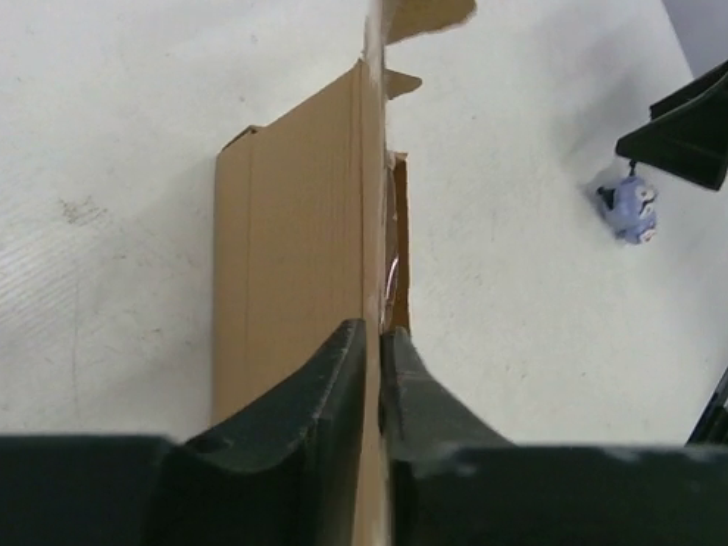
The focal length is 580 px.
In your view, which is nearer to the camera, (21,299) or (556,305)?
(21,299)

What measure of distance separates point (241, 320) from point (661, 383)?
0.423 meters

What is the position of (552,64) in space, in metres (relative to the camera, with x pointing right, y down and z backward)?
(0.162, -0.180, -0.487)

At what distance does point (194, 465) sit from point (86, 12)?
314 mm

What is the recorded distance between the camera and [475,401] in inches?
15.68

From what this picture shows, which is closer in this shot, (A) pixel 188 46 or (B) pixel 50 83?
(B) pixel 50 83

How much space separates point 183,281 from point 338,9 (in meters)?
0.204

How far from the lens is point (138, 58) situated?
0.991 ft

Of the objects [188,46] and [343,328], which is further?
[188,46]

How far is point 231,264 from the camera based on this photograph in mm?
290

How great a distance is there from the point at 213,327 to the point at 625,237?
0.375m

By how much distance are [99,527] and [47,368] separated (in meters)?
0.267

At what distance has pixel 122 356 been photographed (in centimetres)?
28.2

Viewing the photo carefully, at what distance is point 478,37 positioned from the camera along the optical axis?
1.448 ft

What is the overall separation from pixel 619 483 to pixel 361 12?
397 mm

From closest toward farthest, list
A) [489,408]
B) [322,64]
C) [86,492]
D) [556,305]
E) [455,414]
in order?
1. [86,492]
2. [455,414]
3. [322,64]
4. [489,408]
5. [556,305]

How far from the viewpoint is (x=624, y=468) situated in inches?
1.26

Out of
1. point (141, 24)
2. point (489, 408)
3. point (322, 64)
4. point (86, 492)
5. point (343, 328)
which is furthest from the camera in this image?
point (489, 408)

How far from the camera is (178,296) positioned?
0.983 ft

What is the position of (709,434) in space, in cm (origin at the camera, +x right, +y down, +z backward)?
(34.5, 16.2, -55.7)

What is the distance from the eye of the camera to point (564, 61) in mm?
497

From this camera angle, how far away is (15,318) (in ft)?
0.856

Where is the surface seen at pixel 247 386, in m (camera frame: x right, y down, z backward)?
(-0.052, 0.051, -0.263)
